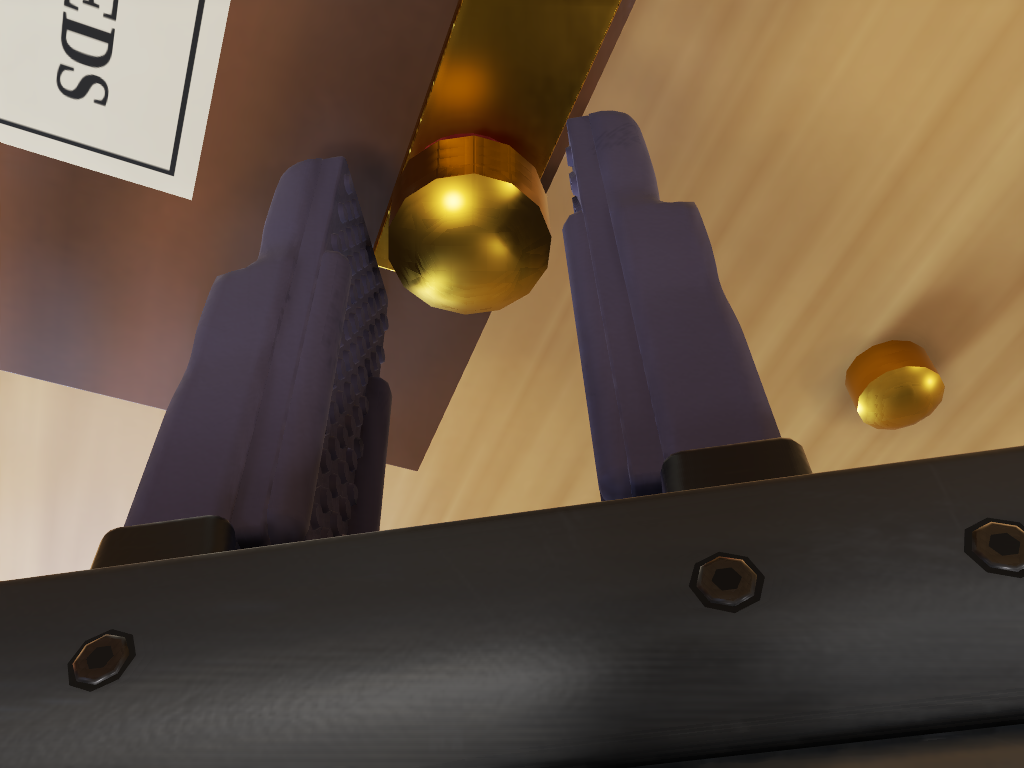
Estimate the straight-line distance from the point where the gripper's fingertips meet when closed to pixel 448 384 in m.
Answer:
0.05

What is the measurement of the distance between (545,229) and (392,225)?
2.3 cm

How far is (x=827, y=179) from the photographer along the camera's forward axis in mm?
240

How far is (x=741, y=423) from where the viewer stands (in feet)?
0.28

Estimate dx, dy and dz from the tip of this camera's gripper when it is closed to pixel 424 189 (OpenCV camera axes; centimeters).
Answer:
(-0.6, -0.1, -1.6)

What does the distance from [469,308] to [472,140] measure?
1.01 inches

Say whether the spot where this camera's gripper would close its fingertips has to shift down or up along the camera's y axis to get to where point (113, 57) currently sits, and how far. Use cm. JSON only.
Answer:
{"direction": "up", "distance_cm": 2.3}

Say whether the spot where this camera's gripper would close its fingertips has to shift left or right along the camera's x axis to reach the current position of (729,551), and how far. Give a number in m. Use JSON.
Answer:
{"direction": "right", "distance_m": 0.021}

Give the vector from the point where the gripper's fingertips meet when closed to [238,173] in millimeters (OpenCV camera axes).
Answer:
(-39, -8, 7)

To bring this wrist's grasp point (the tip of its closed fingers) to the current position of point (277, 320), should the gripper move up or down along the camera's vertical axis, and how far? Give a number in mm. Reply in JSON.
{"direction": "down", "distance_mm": 20}

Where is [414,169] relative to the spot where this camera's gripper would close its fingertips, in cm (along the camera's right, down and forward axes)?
(-0.8, -0.5, -0.9)

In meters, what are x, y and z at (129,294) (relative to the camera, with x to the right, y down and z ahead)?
(-0.070, -0.016, 0.173)

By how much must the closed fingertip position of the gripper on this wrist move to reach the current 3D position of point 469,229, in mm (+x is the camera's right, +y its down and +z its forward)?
(0, 5, -14)

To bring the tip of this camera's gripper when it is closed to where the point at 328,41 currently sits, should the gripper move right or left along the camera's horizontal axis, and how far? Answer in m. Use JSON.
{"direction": "left", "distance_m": 0.022}

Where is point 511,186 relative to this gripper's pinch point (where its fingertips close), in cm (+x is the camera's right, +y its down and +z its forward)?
(0.6, -0.1, -1.5)

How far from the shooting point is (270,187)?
15.9 centimetres

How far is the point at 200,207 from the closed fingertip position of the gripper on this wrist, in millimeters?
48

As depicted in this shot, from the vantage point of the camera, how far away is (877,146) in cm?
23.4

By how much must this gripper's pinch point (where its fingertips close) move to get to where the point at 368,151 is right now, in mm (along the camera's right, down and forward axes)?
(-17, -11, 5)

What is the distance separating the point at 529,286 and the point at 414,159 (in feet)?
0.09
